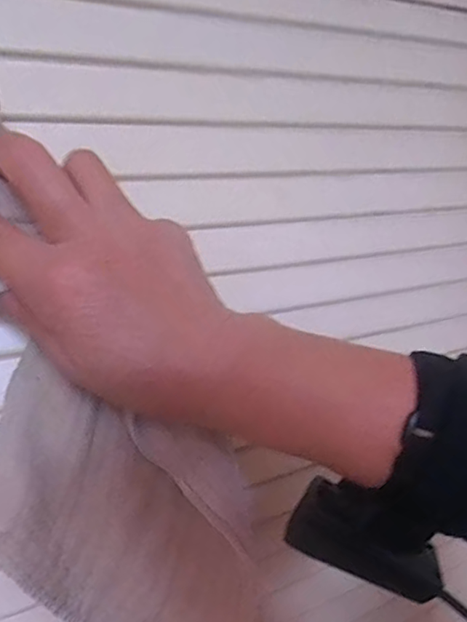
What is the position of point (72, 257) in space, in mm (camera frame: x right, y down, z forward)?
(-59, -17, 211)

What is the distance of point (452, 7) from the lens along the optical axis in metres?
0.40

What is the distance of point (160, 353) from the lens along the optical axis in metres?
0.21

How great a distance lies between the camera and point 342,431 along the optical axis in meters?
0.21

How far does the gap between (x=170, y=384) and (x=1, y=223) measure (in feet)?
0.30

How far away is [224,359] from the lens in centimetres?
21.4

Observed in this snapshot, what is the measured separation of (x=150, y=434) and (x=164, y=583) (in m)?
0.08

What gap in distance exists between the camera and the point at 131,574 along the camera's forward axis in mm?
255

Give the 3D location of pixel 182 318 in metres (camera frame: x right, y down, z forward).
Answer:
(-0.020, 0.005, 0.221)

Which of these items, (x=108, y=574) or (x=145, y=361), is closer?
(x=145, y=361)

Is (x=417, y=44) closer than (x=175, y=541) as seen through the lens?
No

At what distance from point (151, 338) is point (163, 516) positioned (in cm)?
10.6

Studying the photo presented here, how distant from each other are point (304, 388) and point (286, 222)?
0.15 metres

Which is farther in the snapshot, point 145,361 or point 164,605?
point 164,605

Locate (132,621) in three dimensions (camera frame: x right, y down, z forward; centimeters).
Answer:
(-5.2, 16.0, 25.3)

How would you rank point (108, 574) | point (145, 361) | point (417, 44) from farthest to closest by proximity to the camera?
point (417, 44) → point (108, 574) → point (145, 361)

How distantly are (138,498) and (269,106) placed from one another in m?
0.23

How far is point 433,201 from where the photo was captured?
38.7cm

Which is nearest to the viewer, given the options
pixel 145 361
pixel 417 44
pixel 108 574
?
pixel 145 361

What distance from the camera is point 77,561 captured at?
250mm

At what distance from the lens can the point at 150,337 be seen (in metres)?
0.21

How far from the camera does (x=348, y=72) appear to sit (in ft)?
1.17

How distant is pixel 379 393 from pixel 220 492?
89mm
